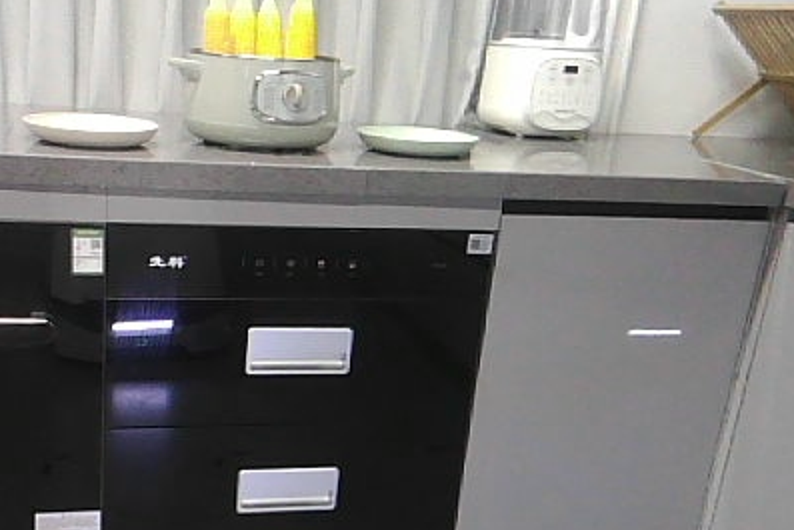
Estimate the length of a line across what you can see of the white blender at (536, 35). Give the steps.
True size ~ 21.9 cm
Endpoints: (490, 31), (600, 41)
Size in pixels = sqrt((600 - 490)**2 + (41 - 31)**2) = 110 px
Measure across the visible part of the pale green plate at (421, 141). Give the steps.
True size ~ 17.4 cm
Endpoints: (360, 138), (472, 145)
Size in pixels = sqrt((472 - 360)**2 + (145 - 138)**2) = 112 px
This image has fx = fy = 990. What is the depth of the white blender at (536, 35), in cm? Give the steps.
Depth = focal length * true size / size in pixels = 990 * 21.9 / 110 = 197.1 cm
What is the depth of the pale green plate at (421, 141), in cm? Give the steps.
Depth = focal length * true size / size in pixels = 990 * 17.4 / 112 = 153.8 cm
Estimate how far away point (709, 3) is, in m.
2.067
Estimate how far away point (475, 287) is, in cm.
151.3
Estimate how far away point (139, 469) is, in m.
1.515
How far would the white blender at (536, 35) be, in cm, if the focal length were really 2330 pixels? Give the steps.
Depth = focal length * true size / size in pixels = 2330 * 21.9 / 110 = 463.9 cm
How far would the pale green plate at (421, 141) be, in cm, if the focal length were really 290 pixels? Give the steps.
Depth = focal length * true size / size in pixels = 290 * 17.4 / 112 = 45.1 cm
